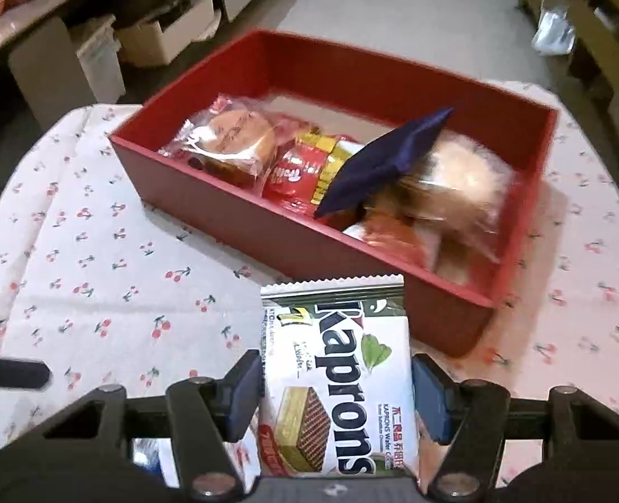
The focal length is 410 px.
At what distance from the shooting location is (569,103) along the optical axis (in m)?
0.63

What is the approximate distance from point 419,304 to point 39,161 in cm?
39.5

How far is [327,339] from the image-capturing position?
140 millimetres

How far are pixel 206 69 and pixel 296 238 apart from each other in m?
0.20

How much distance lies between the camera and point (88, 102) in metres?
0.54

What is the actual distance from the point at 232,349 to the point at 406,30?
117.4cm

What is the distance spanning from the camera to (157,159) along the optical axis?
257 millimetres

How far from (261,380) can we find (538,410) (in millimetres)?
87

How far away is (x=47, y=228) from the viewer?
32.7 cm

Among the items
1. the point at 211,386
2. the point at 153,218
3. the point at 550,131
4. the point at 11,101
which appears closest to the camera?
the point at 211,386

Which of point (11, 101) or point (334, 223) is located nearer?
point (334, 223)

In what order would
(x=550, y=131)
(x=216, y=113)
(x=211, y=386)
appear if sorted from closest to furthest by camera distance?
(x=211, y=386), (x=550, y=131), (x=216, y=113)

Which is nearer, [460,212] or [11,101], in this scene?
[460,212]

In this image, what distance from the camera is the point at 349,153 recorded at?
0.31 m

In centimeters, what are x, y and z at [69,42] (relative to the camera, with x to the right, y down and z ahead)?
(-34.5, -29.9, 46.5)

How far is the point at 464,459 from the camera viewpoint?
6.1 centimetres

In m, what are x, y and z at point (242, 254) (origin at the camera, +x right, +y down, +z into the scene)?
(-0.047, 0.002, 0.291)

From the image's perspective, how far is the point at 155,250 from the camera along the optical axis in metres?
0.30

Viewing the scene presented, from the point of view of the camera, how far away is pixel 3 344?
10.23 inches

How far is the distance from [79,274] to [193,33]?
0.76 meters

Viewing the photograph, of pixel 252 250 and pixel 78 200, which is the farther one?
pixel 78 200

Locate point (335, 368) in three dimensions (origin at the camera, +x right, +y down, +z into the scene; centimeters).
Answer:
(0.8, 3.9, 13.5)

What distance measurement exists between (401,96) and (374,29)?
96.2 cm
